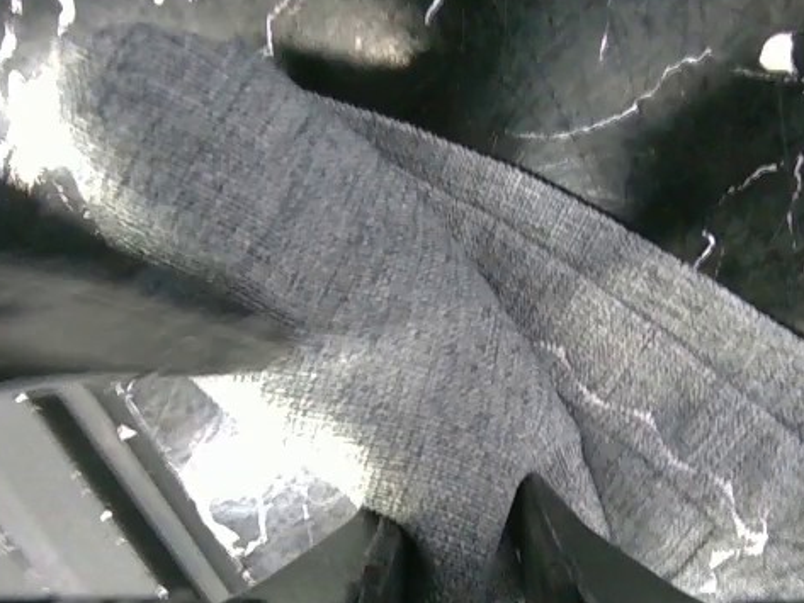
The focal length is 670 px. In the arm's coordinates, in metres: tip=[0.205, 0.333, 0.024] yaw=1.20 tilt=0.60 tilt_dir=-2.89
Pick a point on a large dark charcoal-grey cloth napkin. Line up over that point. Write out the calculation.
Large dark charcoal-grey cloth napkin: at (488, 337)
Where the gripper would land: (493, 453)
Offset right in the picture ≈ 0.009 m
Offset up in the picture ≈ 0.039 m
Picture right, in the arm's axes = (cos(yaw), sin(yaw)) = (cos(1.20), sin(1.20)) = (0.362, 0.932)
Picture up, in the arm's axes = (-sin(yaw), cos(yaw)) = (-0.932, 0.362)
Move = offset right × picture right + offset up × picture up = 0.009 × (0.362, 0.932) + 0.039 × (-0.932, 0.362) = (-0.033, 0.023) m
Target = tip + move = (0.205, 0.333) + (-0.033, 0.023) = (0.172, 0.356) m
Length of the move = √((-0.033)² + 0.023²) = 0.040 m
Lined up before the move (within 0.02 m)? 0.040 ≥ 0.02, so no
